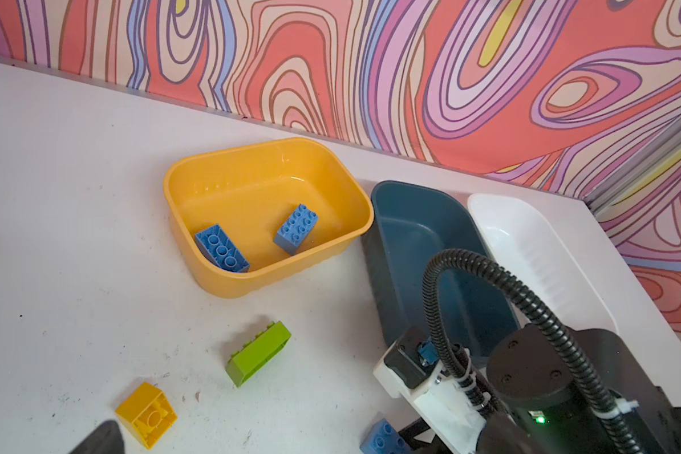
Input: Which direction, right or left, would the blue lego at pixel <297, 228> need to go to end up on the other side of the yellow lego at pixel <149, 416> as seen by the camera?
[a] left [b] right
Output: [a] left
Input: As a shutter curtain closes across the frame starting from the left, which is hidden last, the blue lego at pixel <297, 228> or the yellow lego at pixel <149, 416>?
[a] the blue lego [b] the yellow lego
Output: [a] the blue lego
